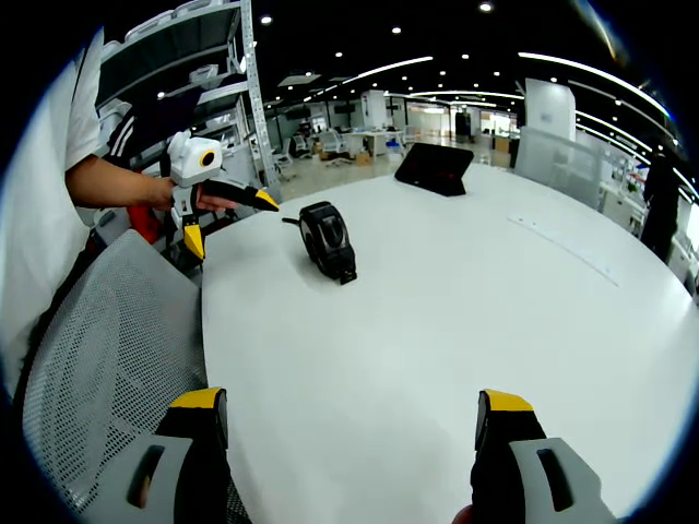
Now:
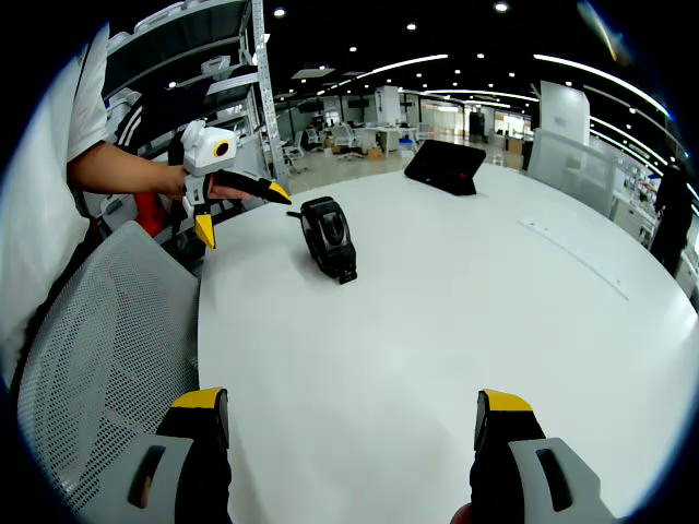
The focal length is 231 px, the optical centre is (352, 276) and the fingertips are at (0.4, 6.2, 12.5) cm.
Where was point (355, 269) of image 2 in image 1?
[355, 269]
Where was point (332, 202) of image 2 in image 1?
[330, 206]
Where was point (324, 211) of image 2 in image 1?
[324, 215]
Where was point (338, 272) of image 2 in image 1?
[338, 273]
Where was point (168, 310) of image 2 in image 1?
[170, 318]
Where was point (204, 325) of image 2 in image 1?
[208, 332]
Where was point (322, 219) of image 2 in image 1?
[322, 223]
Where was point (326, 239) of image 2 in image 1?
[326, 242]
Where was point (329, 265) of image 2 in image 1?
[329, 267]
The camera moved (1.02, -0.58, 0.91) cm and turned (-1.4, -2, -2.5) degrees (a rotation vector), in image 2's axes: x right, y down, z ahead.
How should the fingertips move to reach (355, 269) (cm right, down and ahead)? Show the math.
Match in image 1: (355, 269)
Lens distortion: small
Corrected for the turn = (355, 269) rotated by (1.4, 2, 2.5) degrees = (364, 264)
Disparity in x = 364 - 355 = 9 px, too small to triangulate
Estimated depth ≈ 28.1 cm
Right of the camera = (x - centre x) · depth / focal length = (355 - 352) · 28.1 / 231 = 0.4 cm
Down from the camera = (y - centre y) · depth / focal length = (269 - 276) · 28.1 / 231 = -0.9 cm
Offset = (right, down, depth) - fingertips = (0.4, -0.9, 28.1) - (0.4, 6.2, 12.5) = (0.0, -7.1, 15.6) cm
Between the fingers? no
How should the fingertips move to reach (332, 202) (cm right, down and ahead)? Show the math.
Match in image 1: (330, 206)
Lens distortion: small
Corrected for the turn = (330, 206) rotated by (1.4, 2, 2.5) degrees = (341, 199)
Disparity in x = 341 - 332 = 9 px, too small to triangulate
Estimated depth ≈ 26.6 cm
Right of the camera ≈ -2.4 cm
Down from the camera ≈ -8.9 cm
Offset = (right, down, depth) - fingertips = (-2.4, -8.9, 26.6) - (0.4, 6.2, 12.5) = (-2.8, -15.1, 14.1) cm
Between the fingers? no
